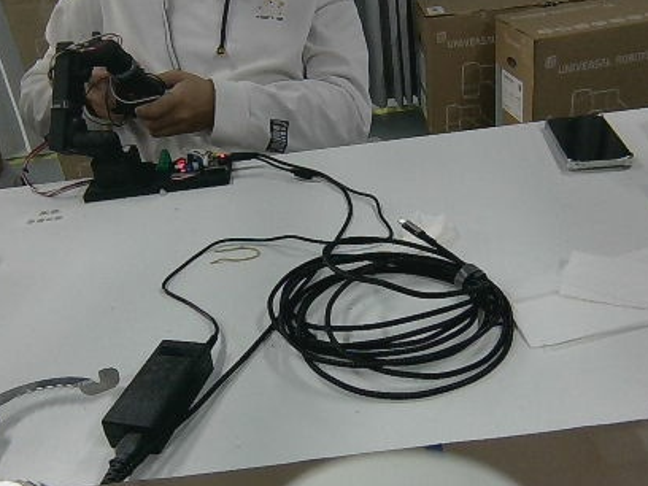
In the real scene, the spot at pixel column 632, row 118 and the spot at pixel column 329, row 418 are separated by 69 cm, point to point.
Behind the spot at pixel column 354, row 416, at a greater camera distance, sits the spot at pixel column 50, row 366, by 11 cm.
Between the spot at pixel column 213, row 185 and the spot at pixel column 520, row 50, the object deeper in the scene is the spot at pixel column 520, row 50.
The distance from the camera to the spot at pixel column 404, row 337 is 63 cm.
